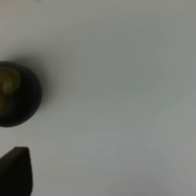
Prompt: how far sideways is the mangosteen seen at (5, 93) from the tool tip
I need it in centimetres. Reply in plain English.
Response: The left/right gap between the gripper fingers and the mangosteen seen at (5, 93) measures 10.0 centimetres left.

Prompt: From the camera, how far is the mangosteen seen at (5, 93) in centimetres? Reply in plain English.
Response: The camera sees the mangosteen seen at (5, 93) at a depth of 23.8 centimetres.

